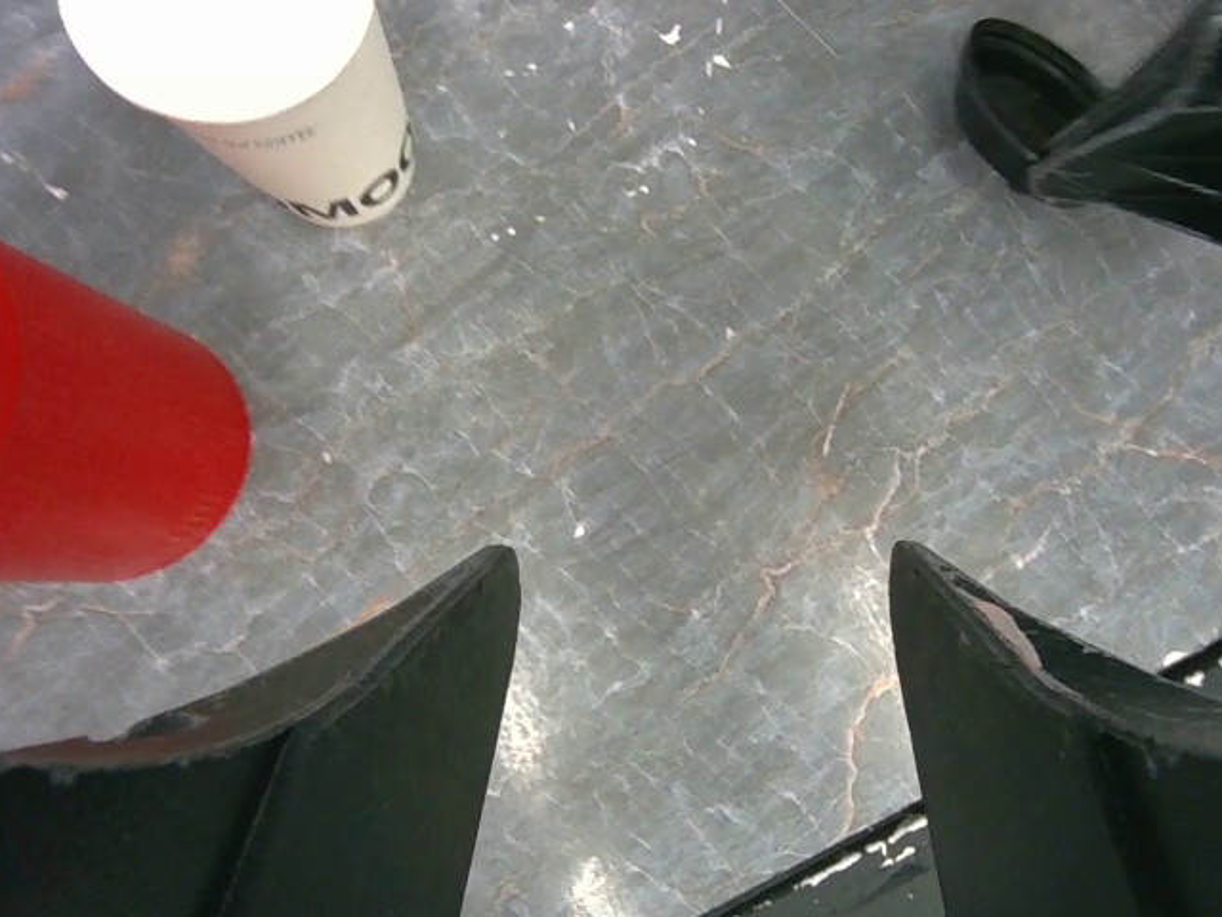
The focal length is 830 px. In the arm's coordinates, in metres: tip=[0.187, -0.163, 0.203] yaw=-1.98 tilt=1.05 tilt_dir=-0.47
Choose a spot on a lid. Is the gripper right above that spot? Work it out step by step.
Lid: pixel (212, 62)
Spot straight below the gripper: (657, 583)
Gap right in the image ≈ -0.137 m
Gap up in the image ≈ 0.149 m
Image right, in the arm's axes = (cos(yaw), sin(yaw)) = (cos(-1.98), sin(-1.98)) = (-0.398, -0.917)
Image up, in the arm's axes = (-sin(yaw), cos(yaw)) = (0.917, -0.398)
Move = gap right × image right + gap up × image up = -0.137 × (-0.398, -0.917) + 0.149 × (0.917, -0.398) = (0.191, 0.066) m
New position = tip + move = (0.187, -0.163) + (0.191, 0.066) = (0.378, -0.097) m
Distance to move = √(0.191² + 0.066²) = 0.202 m
Lined up (within 0.02 m)? 0.202 ≥ 0.02, so no
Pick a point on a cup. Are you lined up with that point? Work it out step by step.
Cup: pixel (262, 71)
Spot straight below the gripper: (657, 583)
Gap right in the image ≈ -0.123 m
Gap up in the image ≈ 0.147 m
Image right, in the arm's axes = (cos(yaw), sin(yaw)) = (cos(-1.98), sin(-1.98)) = (-0.398, -0.917)
Image up, in the arm's axes = (-sin(yaw), cos(yaw)) = (0.917, -0.398)
Move = gap right × image right + gap up × image up = -0.123 × (-0.398, -0.917) + 0.147 × (0.917, -0.398) = (0.184, 0.054) m
New position = tip + move = (0.187, -0.163) + (0.184, 0.054) = (0.371, -0.109) m
Distance to move = √(0.184² + 0.054²) = 0.192 m
Lined up (within 0.02 m)? 0.192 ≥ 0.02, so no
